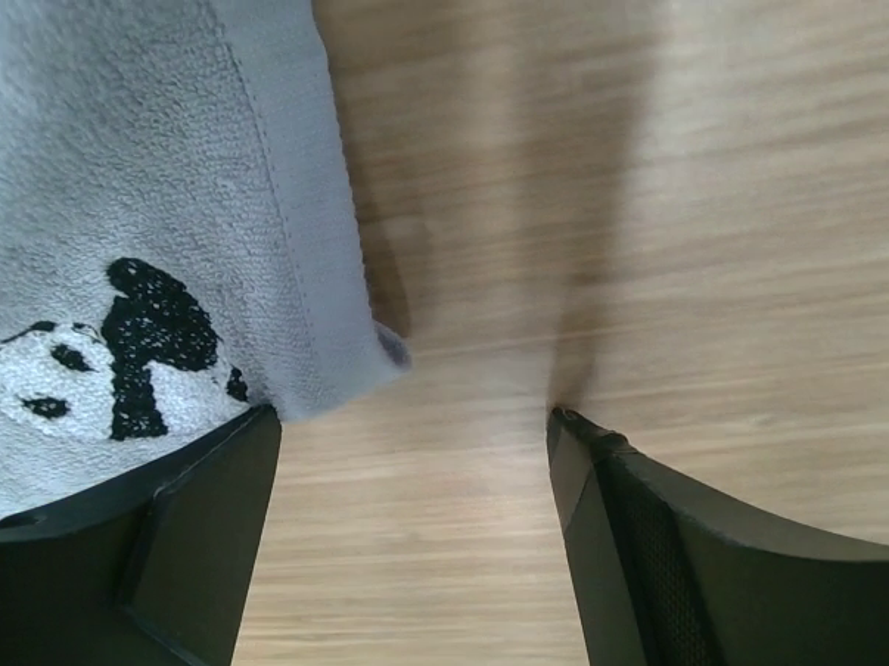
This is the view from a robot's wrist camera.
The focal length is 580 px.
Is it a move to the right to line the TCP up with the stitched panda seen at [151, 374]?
no
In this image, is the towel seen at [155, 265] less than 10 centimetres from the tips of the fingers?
yes
